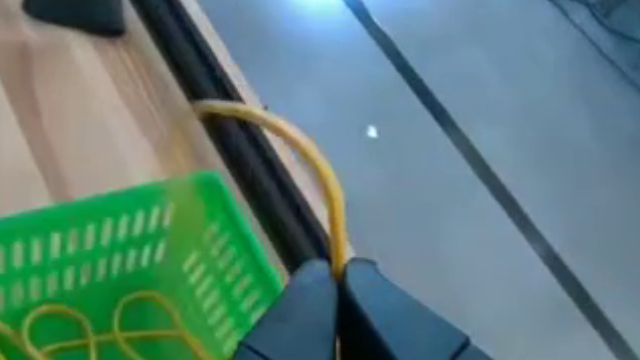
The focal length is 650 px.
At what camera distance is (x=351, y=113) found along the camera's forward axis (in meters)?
1.825

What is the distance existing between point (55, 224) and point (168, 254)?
6.6cm

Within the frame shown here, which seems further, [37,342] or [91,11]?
[91,11]

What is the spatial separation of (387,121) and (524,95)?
25.28 inches

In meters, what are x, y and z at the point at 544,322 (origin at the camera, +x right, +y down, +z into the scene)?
(0.552, 0.354, 1.652)

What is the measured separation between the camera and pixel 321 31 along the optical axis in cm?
199.8

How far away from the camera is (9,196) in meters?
0.292

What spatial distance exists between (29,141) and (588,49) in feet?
8.811

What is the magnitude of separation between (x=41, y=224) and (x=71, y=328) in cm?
5.7

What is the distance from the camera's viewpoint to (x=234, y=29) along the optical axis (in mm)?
1833

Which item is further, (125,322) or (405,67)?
(405,67)

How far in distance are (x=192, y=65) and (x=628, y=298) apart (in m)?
1.785

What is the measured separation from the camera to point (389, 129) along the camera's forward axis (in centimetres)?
185.1

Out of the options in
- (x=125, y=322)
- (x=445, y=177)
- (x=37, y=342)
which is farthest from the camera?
(x=445, y=177)

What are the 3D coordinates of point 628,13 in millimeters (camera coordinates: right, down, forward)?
(1353, -735, 2947)

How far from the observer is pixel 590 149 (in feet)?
7.293

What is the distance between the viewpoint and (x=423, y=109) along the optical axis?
1.971m

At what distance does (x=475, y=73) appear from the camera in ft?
7.272

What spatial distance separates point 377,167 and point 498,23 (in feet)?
3.515

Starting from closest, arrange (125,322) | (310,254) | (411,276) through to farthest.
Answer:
(125,322) → (310,254) → (411,276)

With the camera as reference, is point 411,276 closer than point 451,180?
Yes

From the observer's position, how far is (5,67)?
1.097 feet

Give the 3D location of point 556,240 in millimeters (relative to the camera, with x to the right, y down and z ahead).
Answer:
(657, 169, 1870)
